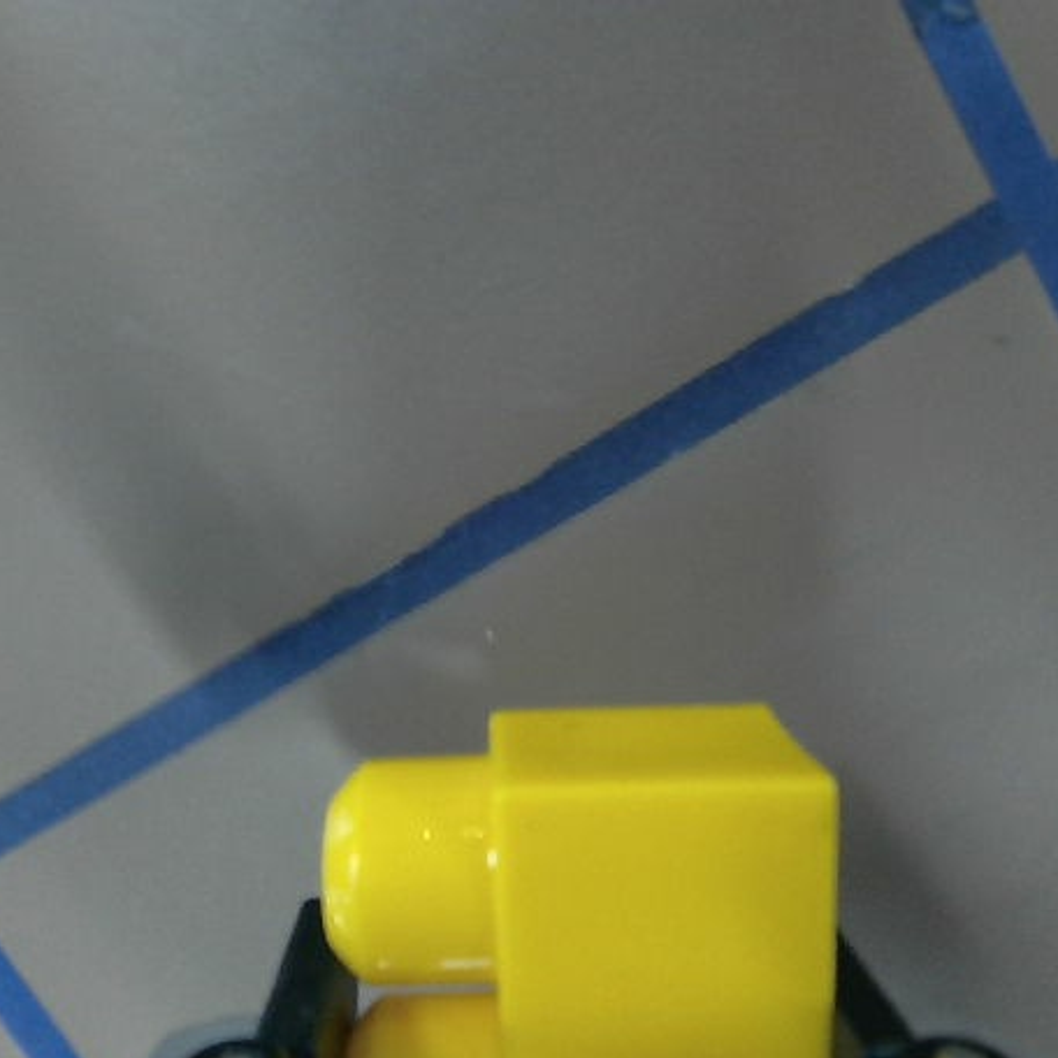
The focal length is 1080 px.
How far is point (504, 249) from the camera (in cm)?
18.6
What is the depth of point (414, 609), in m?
0.198
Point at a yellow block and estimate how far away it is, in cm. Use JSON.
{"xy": [657, 894], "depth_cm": 11.7}
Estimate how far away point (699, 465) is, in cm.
19.1
